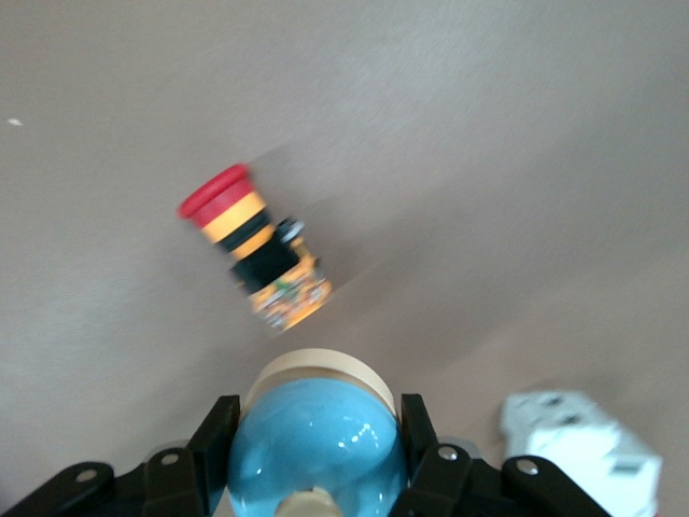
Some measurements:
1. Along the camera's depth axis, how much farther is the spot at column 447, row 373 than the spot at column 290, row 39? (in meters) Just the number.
0.034
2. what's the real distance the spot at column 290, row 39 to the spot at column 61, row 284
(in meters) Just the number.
0.175
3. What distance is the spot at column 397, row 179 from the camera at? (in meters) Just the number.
0.213
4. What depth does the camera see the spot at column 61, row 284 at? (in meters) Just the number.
0.222
